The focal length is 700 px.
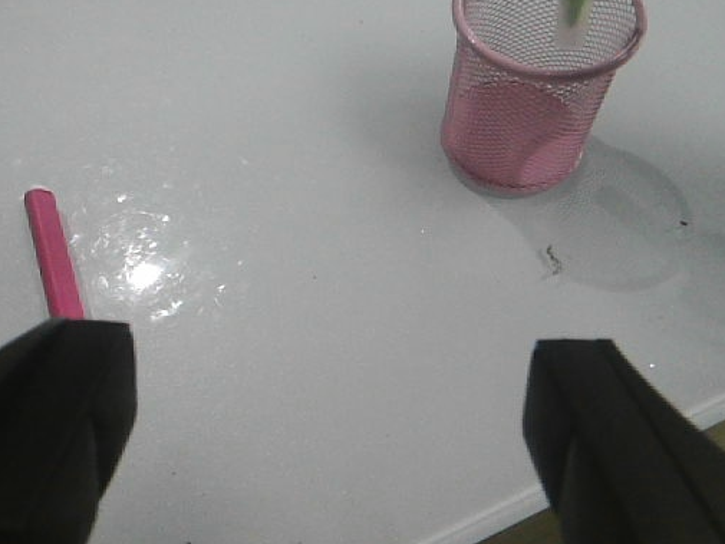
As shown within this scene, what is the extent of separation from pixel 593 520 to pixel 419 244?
0.30 meters

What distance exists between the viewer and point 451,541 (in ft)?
1.03

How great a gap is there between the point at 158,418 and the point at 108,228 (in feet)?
0.37

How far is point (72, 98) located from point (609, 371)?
406 millimetres

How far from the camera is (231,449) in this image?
1.084ft

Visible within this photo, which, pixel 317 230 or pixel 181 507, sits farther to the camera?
pixel 317 230

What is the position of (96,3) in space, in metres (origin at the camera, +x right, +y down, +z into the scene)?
(-0.180, -0.181, 0.462)

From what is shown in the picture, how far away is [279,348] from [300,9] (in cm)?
23.8

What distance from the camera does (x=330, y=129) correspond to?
1.356 ft

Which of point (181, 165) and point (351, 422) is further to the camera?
point (181, 165)

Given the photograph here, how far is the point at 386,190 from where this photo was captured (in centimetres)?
39.4

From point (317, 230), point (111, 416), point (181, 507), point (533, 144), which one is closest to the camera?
point (111, 416)

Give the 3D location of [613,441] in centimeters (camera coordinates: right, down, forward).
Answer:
(3.0, 2.0, 8.7)

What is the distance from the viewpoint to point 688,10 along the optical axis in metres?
0.46

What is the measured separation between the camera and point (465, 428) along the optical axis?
0.34 m

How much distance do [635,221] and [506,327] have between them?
0.10m

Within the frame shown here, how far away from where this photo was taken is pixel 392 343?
0.35 meters

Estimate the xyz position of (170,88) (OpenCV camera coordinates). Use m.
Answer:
(-0.120, -0.114, 0.428)

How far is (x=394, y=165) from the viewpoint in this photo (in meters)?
0.40

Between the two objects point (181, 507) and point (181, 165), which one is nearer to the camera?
point (181, 507)

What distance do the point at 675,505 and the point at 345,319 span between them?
284 mm

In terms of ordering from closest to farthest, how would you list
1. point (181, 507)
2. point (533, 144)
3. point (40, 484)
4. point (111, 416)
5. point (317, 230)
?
1. point (40, 484)
2. point (111, 416)
3. point (181, 507)
4. point (533, 144)
5. point (317, 230)

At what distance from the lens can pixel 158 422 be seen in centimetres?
33.5
